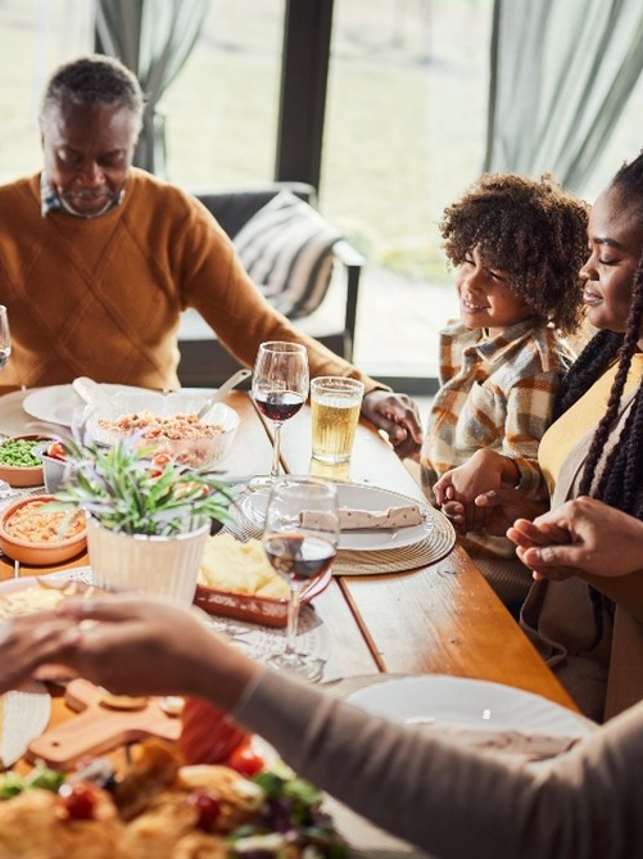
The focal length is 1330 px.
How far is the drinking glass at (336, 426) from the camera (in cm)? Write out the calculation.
Edges: (337, 377), (331, 465)
True size: about 14.4 cm
Size in the image = sqrt((337 - 331)^2 + (465 - 377)^2) = 88 px
Depth = focal length * true size / size in the image = 1330 * 14.4 / 88 = 217.6 cm
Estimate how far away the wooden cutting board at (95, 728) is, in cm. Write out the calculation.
Edges: (27, 749), (178, 712)
True size: about 14.6 cm
Size in the image = sqrt((178 - 27)^2 + (749 - 712)^2) = 155 px
Depth = focal length * true size / size in the image = 1330 * 14.6 / 155 = 125.3 cm
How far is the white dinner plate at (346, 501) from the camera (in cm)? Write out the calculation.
Edges: (237, 511), (433, 522)
True size: about 27.5 cm
Size in the image = sqrt((433 - 237)^2 + (522 - 511)^2) = 196 px
Depth = focal length * true size / size in the image = 1330 * 27.5 / 196 = 186.6 cm
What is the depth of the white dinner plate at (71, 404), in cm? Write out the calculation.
Edges: (21, 407), (205, 401)
True size: about 32.9 cm
Size in the image = sqrt((205 - 21)^2 + (407 - 401)^2) = 184 px
Depth = focal length * true size / size in the image = 1330 * 32.9 / 184 = 237.8 cm
